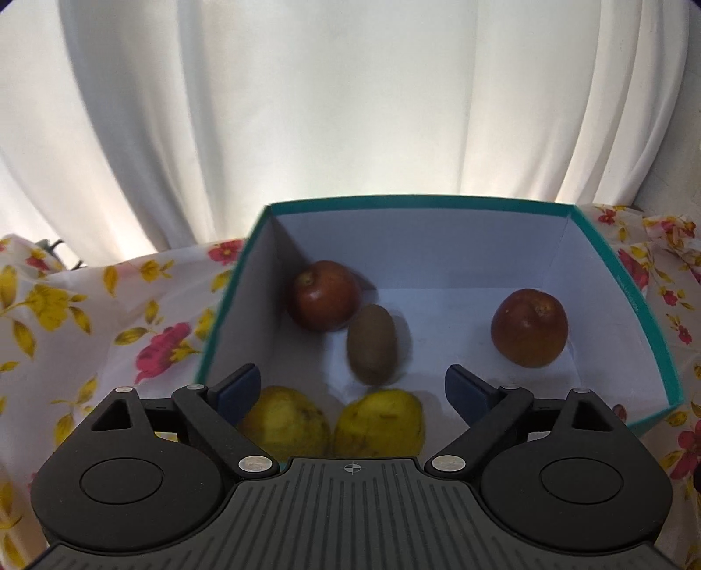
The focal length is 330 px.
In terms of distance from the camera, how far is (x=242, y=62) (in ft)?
0.79

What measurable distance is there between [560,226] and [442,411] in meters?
0.20

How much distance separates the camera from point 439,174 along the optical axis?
15.27 inches

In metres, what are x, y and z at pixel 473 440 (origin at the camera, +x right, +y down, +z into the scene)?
(0.029, 0.036, 0.069)

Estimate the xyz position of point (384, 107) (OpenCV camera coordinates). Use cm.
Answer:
(3.5, -19.4, 31.1)

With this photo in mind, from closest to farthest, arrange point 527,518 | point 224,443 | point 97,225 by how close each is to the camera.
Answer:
point 527,518 < point 224,443 < point 97,225

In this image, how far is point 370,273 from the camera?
322 millimetres

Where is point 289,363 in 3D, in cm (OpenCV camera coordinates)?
(-5.5, 6.5, 28.2)

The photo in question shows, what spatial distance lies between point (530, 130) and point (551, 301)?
0.24 meters

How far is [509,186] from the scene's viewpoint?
41.0cm

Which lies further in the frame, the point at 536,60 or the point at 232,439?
the point at 536,60

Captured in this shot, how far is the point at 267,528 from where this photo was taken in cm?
4.4

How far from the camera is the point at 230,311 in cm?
19.9

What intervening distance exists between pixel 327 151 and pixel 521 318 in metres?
0.26

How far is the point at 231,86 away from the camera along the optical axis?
0.26 meters

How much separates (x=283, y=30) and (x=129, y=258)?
367 millimetres

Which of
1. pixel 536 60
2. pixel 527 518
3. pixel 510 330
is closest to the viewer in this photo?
pixel 527 518

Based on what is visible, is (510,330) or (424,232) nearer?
(510,330)

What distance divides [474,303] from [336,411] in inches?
6.84

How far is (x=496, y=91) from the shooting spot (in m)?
0.30

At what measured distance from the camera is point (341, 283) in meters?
0.28

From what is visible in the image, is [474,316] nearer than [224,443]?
No

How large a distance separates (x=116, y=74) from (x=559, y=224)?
45.3 cm
